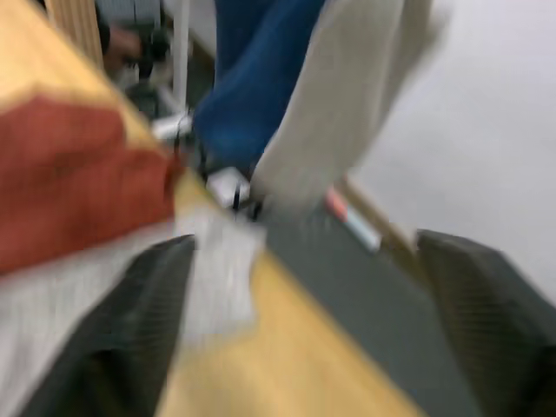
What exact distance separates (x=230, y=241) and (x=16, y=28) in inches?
13.08

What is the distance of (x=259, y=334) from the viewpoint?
0.217m

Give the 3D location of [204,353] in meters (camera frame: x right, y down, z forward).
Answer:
(-0.044, 0.088, 0.202)

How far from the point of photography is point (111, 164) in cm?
26.1

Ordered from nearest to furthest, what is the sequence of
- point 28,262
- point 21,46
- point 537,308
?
point 537,308
point 28,262
point 21,46

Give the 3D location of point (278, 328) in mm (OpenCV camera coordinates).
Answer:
(0, 81, 224)

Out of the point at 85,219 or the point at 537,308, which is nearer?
the point at 537,308

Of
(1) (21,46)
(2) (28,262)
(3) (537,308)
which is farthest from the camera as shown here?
(1) (21,46)

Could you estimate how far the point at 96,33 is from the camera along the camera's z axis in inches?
15.87

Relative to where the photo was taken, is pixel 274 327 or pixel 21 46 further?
pixel 21 46

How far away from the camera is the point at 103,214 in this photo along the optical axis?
0.228 meters

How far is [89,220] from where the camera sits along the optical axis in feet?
0.727

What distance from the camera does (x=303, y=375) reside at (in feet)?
0.686

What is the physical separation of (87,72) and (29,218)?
0.621 ft

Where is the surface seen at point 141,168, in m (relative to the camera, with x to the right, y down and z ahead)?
(-0.106, -0.029, 0.260)

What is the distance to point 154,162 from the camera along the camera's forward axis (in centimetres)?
26.6

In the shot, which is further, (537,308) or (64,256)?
(64,256)

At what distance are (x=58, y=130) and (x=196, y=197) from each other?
0.401 feet

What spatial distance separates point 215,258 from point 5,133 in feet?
0.618

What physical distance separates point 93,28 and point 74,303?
1.152 feet

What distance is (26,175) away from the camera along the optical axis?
23.5cm

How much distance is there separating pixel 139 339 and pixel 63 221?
0.189 metres

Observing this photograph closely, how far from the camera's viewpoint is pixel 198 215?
0.254 meters
